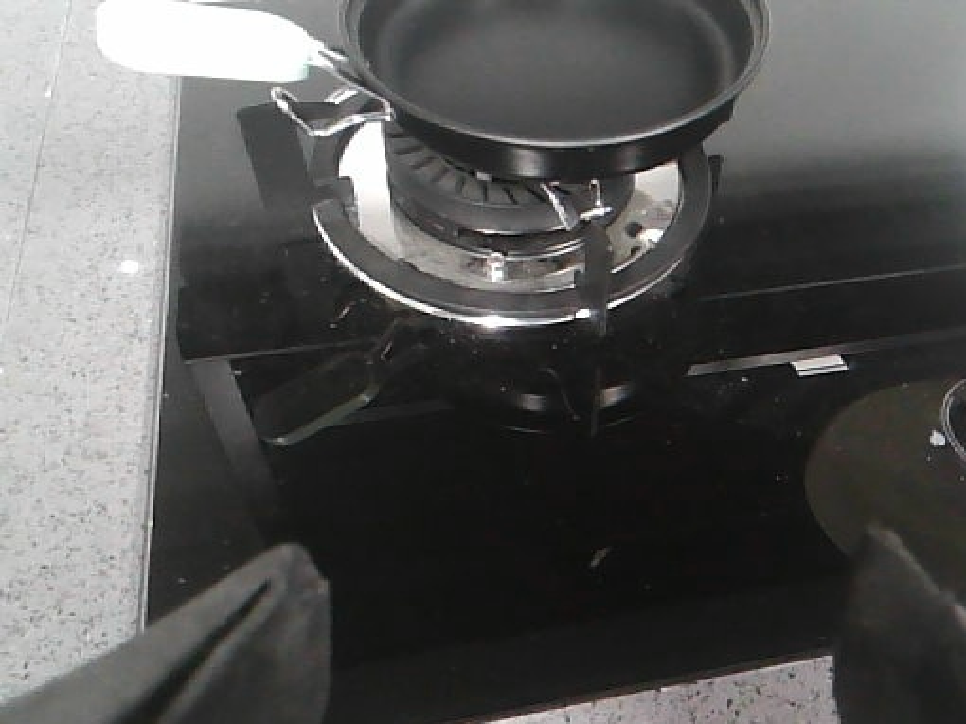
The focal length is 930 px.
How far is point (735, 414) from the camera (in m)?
0.357
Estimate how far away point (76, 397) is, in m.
0.348
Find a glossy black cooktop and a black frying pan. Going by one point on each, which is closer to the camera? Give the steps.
Glossy black cooktop: pixel (519, 563), depth ≈ 31.4 cm
Black frying pan: pixel (544, 90), depth ≈ 36.2 cm
Compare the depths: 31.4 < 36.2
Answer: glossy black cooktop
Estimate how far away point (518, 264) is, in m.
0.383
